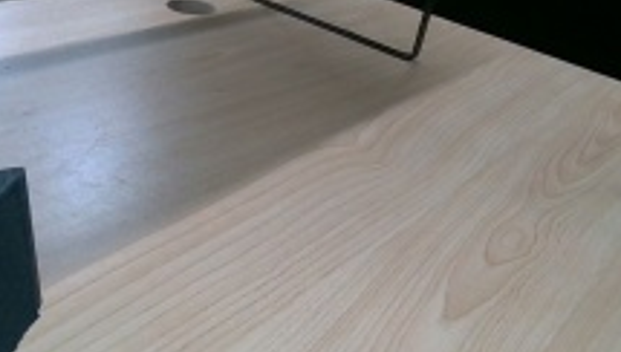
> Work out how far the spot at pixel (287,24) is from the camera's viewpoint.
29.8 inches
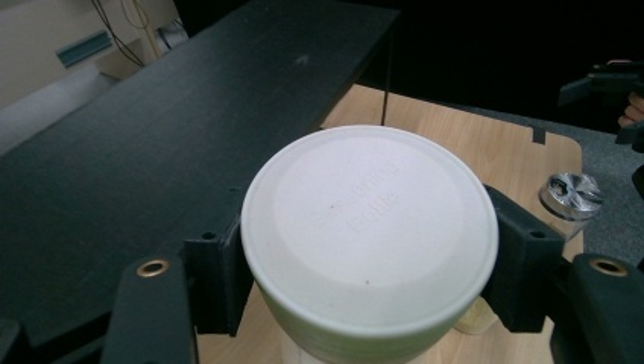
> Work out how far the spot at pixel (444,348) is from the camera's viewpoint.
16.4 inches
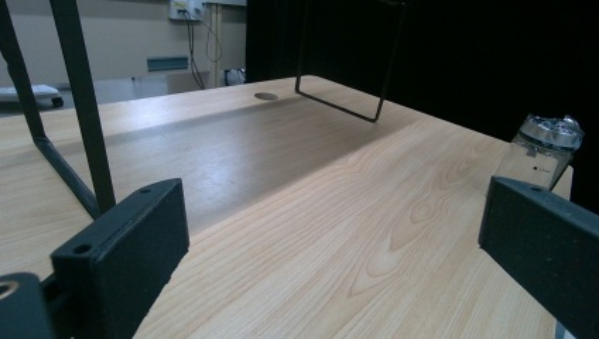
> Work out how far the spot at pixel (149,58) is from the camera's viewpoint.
63.4 inches
